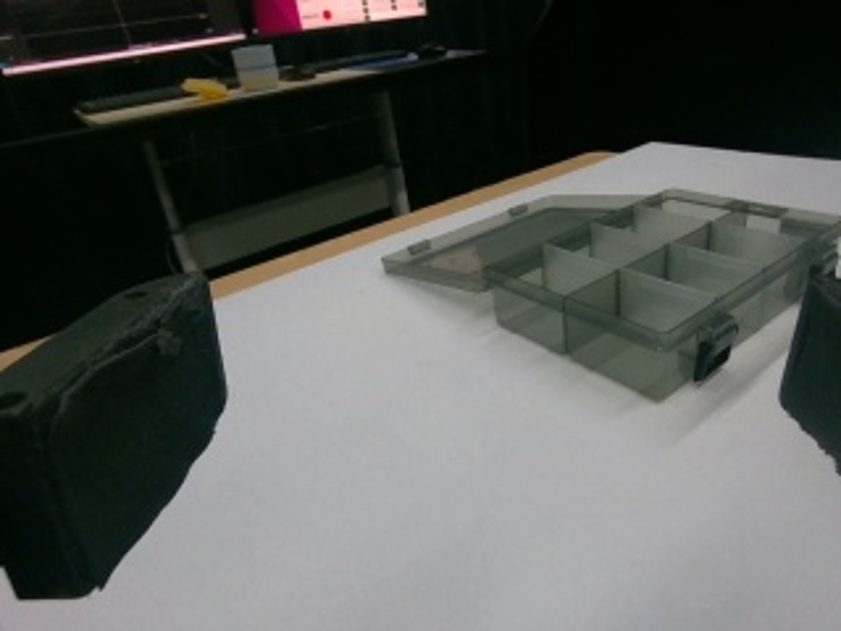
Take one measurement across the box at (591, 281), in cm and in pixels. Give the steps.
Physical size: about 28.9 cm
Opposite edges: (399, 250), (778, 312)
Apparent size = sqrt((778 - 399)^2 + (312 - 250)^2) = 384 px
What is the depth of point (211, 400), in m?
0.08
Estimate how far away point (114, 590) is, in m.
0.22
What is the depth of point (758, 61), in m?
1.02
